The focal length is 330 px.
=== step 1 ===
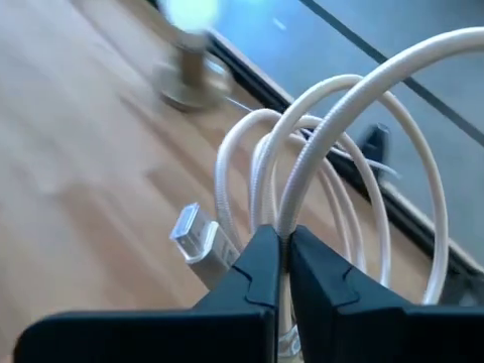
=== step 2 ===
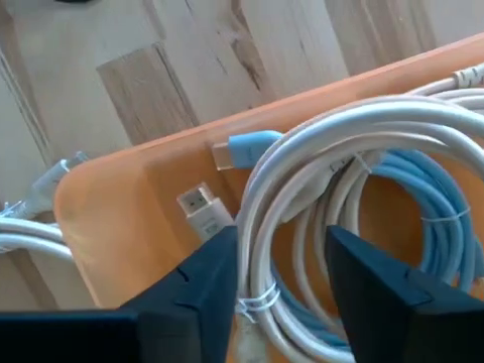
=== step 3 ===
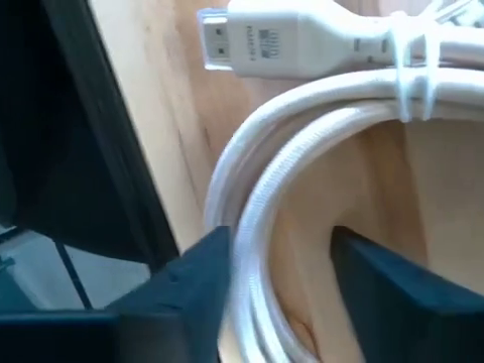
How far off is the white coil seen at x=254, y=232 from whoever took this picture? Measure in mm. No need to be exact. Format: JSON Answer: {"result_mm": 90}
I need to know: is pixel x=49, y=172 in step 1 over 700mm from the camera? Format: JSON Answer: {"result": false}
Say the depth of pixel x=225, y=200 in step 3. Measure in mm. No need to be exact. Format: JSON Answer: {"result_mm": 95}
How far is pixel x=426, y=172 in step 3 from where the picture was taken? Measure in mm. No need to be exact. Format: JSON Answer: {"result_mm": 83}
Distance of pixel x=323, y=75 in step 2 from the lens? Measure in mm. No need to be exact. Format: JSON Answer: {"result_mm": 189}
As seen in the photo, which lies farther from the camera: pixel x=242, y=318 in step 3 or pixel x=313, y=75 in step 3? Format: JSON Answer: {"result": "pixel x=242, y=318 in step 3"}
